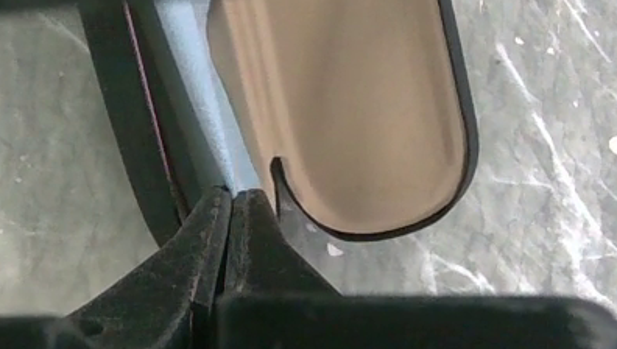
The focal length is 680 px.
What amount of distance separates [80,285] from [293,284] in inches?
4.18

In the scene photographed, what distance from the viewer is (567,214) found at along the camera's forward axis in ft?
0.852

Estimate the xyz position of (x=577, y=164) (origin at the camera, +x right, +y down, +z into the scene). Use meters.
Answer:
(0.101, -0.004, 0.264)

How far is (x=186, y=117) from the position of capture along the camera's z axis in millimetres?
169

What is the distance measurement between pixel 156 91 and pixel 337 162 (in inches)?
2.36

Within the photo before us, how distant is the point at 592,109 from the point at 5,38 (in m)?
0.215

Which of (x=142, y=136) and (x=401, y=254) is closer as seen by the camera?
(x=142, y=136)

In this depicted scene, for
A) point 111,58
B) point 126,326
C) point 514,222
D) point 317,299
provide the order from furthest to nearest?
point 514,222 → point 111,58 → point 126,326 → point 317,299

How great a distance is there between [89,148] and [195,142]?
3.3 centimetres

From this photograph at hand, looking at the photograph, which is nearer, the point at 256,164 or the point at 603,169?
the point at 256,164

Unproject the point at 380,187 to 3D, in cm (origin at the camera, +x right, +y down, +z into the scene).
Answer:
(2.0, 0.3, 19.9)

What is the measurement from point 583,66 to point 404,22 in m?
0.110

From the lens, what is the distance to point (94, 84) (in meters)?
0.184

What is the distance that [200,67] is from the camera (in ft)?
0.580

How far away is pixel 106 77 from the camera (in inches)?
6.80

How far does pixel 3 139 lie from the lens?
6.77 inches

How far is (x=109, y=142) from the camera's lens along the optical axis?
185 millimetres

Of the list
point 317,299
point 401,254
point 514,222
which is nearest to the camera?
point 317,299

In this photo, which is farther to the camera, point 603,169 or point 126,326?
point 603,169

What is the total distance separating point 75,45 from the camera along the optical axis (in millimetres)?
182

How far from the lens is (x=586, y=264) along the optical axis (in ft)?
0.858

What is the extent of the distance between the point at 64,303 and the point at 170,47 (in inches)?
2.85

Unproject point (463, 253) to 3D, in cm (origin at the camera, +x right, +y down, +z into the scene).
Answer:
(5.2, 2.6, 23.6)
